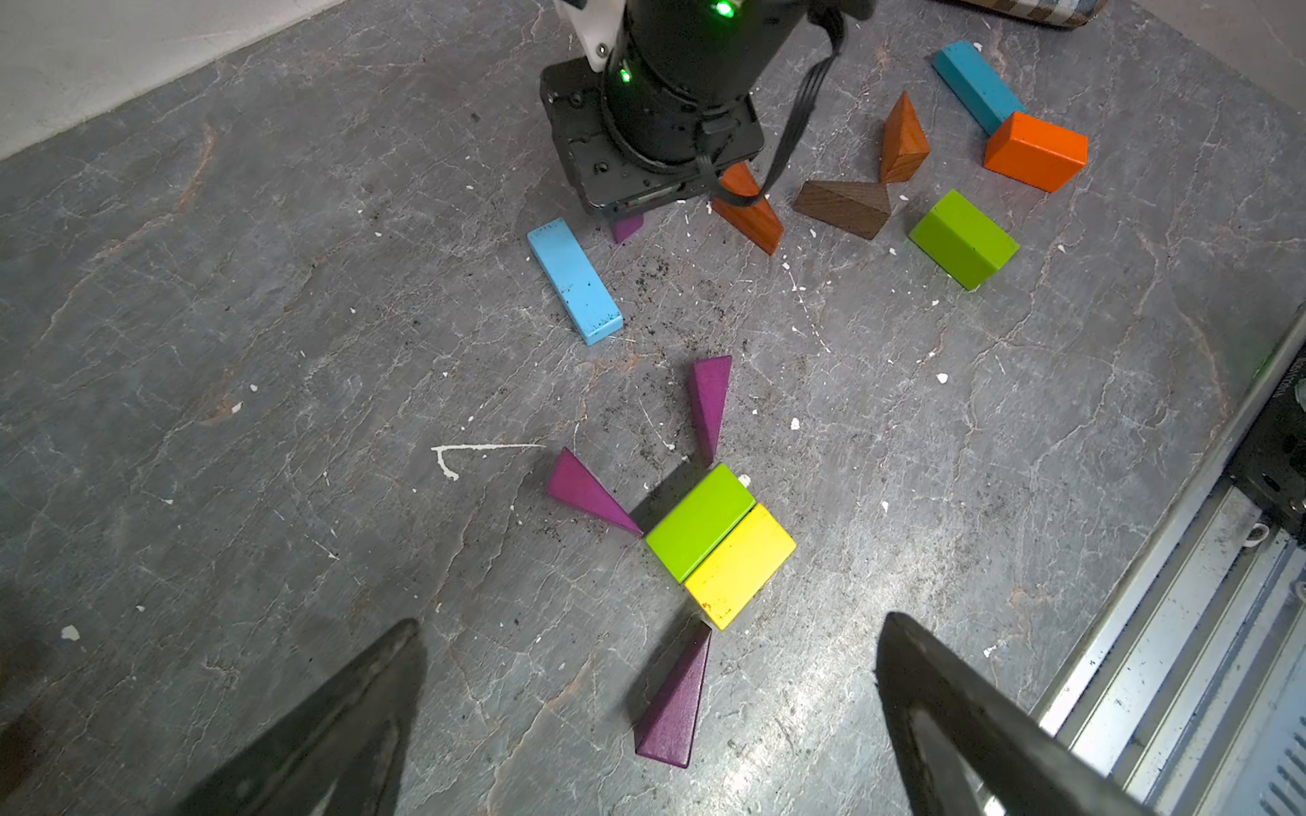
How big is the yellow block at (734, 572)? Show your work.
Actual span ≈ 5.8 cm
Edge pixels: (702, 608), (779, 524)
Span in the image = √((779 − 702)² + (608 − 524)²) = 114 px
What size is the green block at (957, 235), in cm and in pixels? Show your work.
Actual span ≈ 5.9 cm
Edge pixels: (930, 210), (996, 271)
Span in the image = √((996 − 930)² + (271 − 210)²) = 90 px
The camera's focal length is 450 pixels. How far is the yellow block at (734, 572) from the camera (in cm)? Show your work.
Distance from the camera = focal length × actual span ÷ span in the image = 450 × 5.8 ÷ 114 = 22.9 cm
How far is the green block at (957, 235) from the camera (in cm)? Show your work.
Distance from the camera = focal length × actual span ÷ span in the image = 450 × 5.9 ÷ 90 = 29.5 cm
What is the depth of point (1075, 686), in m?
0.260
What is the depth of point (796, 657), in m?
0.256
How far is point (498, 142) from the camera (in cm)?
35.5
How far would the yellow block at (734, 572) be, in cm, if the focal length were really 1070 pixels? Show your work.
Distance from the camera = focal length × actual span ÷ span in the image = 1070 × 5.8 ÷ 114 = 54.4 cm
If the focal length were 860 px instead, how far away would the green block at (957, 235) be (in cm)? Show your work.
Distance from the camera = focal length × actual span ÷ span in the image = 860 × 5.9 ÷ 90 = 56.4 cm
